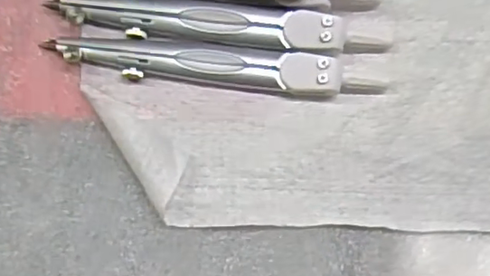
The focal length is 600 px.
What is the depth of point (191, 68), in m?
0.225
